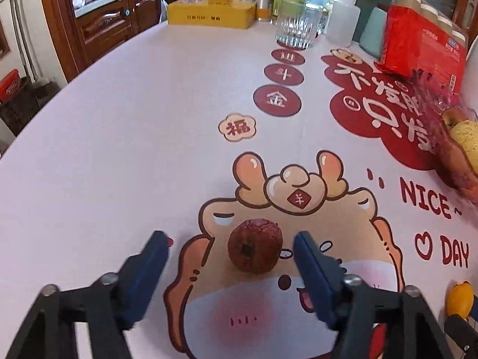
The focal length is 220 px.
The straight-line distance between the red fruit at (x=254, y=246) and the bench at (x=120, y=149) is 6 in.
Measured from the camera, the closer of the bench and the red fruit is the red fruit.
